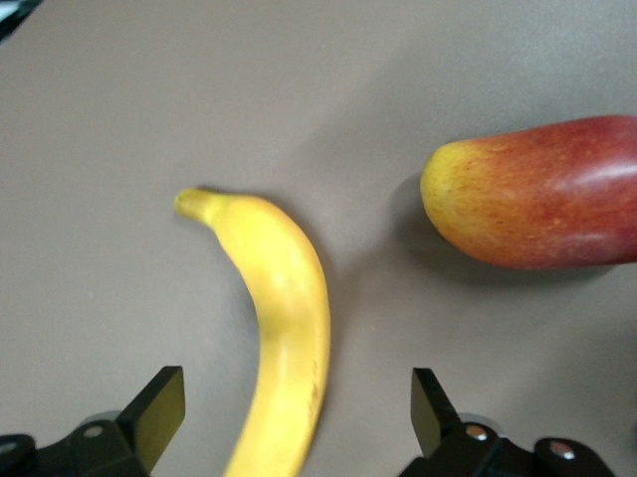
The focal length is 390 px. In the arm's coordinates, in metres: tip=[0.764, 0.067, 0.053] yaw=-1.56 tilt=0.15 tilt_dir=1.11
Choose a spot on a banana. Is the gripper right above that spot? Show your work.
Banana: at (287, 319)
Where the gripper would land: (305, 371)
Error right in the image ≈ -0.009 m
Error up in the image ≈ 0.025 m
Image right, in the arm's axes = (cos(yaw), sin(yaw)) = (cos(-1.56), sin(-1.56)) = (0.011, -1.000)
Image up, in the arm's axes = (-sin(yaw), cos(yaw)) = (1.000, 0.011)
Move = error right · image right + error up · image up = -0.009 · (0.011, -1.000) + 0.025 · (1.000, 0.011) = (0.025, 0.009) m
New position = tip + move = (0.764, 0.067) + (0.025, 0.009) = (0.789, 0.076) m
Distance to move = √(0.025² + 0.009²) = 0.027 m
Lined up (within 0.02 m)? 0.027 ≥ 0.02, so no
